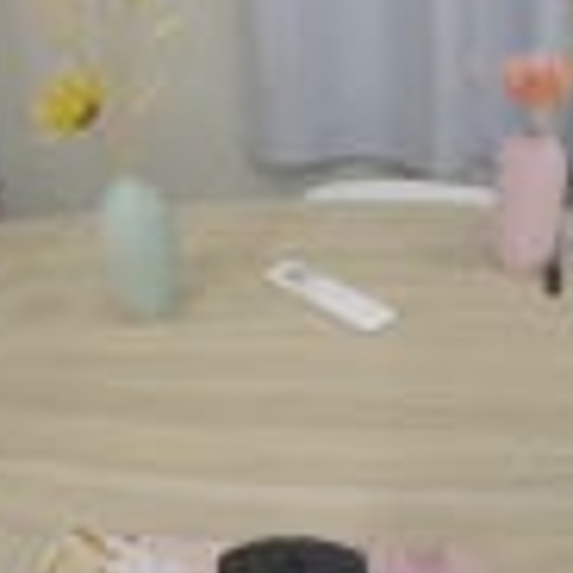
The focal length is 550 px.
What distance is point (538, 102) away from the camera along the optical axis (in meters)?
0.446

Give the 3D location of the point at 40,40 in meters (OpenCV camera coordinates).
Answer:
(-0.560, -0.593, 1.071)

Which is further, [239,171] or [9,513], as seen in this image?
[239,171]

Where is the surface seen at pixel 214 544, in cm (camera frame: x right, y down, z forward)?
(-4.1, 14.1, 27.5)

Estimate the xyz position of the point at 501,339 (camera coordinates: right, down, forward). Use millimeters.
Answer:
(184, 41, 441)

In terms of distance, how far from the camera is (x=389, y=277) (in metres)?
0.545

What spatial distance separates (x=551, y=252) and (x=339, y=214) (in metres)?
0.276

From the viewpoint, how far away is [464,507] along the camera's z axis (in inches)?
11.44

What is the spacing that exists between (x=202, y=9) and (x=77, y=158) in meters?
0.455

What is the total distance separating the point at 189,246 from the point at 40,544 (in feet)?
1.379

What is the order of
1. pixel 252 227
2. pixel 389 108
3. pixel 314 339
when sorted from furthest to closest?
pixel 389 108, pixel 252 227, pixel 314 339

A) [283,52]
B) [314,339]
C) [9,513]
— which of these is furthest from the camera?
[283,52]

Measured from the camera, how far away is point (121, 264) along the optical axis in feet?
1.508

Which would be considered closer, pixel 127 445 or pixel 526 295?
pixel 127 445

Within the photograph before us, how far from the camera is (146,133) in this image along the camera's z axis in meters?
1.169

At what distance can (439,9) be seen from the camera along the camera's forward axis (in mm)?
844

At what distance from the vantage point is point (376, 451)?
1.106ft

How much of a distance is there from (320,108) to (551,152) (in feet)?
2.196

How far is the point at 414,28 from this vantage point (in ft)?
3.048

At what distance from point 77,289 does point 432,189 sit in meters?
0.508

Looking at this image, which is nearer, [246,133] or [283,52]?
[283,52]

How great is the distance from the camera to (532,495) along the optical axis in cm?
29.2

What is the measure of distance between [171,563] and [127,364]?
20.8 centimetres
